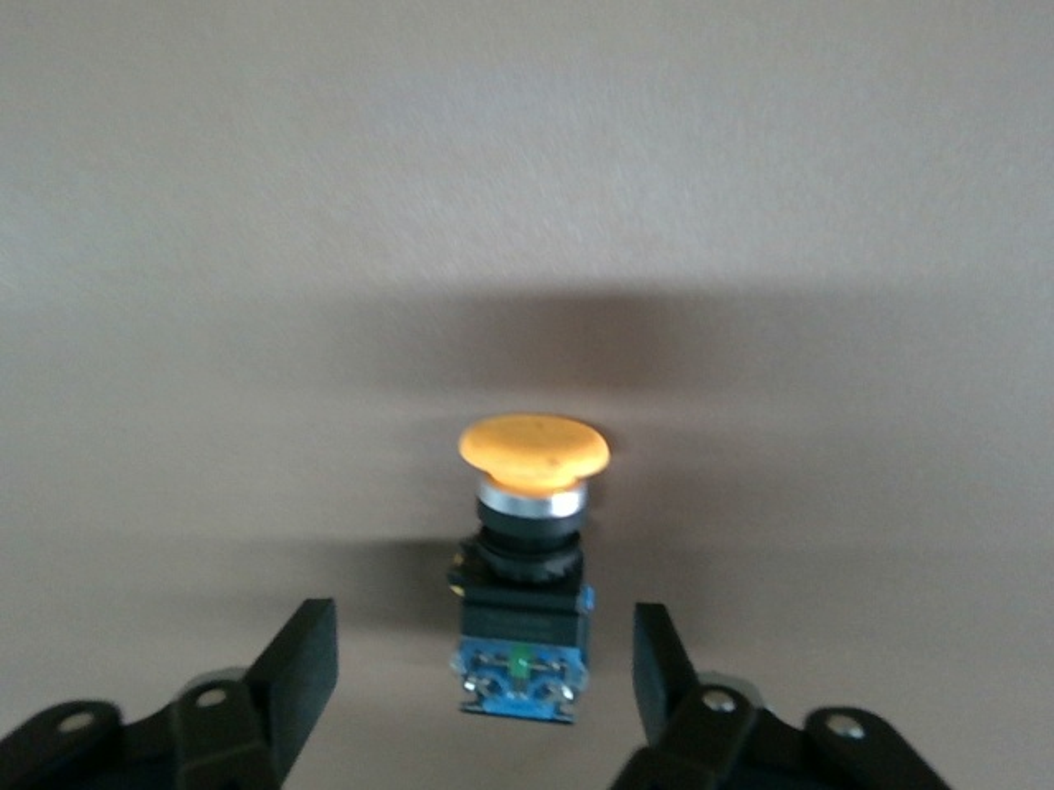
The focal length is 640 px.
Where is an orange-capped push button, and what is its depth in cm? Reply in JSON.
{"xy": [532, 453], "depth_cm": 16.0}
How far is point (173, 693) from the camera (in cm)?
21.9
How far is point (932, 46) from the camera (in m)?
0.16
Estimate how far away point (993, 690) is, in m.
0.19
